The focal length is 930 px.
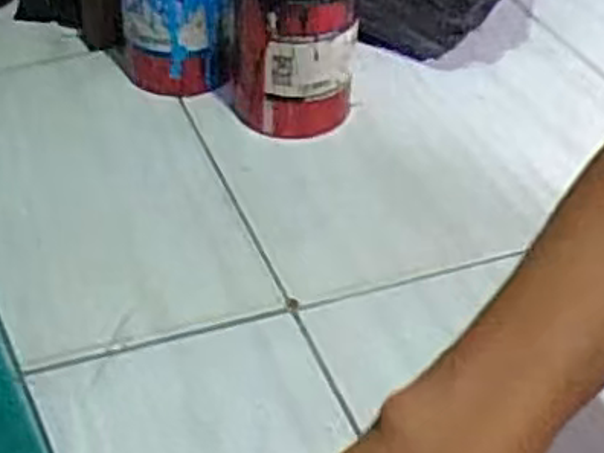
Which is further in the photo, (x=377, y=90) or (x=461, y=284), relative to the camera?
(x=377, y=90)

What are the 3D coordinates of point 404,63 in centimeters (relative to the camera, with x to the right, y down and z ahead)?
(9.7, -15.8, 91.5)

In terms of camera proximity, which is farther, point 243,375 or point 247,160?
point 247,160

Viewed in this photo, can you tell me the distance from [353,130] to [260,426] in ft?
1.026

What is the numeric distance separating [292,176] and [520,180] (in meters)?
0.190

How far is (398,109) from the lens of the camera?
0.873m

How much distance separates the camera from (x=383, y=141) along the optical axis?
0.832 metres

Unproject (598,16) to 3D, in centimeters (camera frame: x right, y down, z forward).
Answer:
(35.7, -25.8, 119.4)

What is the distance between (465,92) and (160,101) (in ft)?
0.962

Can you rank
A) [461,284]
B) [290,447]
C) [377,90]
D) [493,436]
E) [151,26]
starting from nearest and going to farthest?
1. [493,436]
2. [290,447]
3. [461,284]
4. [151,26]
5. [377,90]

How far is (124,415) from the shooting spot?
1.988ft

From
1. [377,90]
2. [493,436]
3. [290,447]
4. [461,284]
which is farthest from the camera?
[377,90]

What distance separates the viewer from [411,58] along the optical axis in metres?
0.918

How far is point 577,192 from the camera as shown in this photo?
38.6cm

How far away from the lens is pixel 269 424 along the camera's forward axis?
0.622 metres

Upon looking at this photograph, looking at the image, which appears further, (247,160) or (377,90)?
(377,90)

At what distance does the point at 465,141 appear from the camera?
84.9cm

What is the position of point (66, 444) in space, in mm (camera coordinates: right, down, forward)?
(-150, 139, 580)

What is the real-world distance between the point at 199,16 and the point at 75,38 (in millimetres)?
148

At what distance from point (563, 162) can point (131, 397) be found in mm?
427

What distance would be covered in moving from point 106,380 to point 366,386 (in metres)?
0.179

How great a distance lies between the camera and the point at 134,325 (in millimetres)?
661

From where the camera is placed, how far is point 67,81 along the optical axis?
2.766 ft
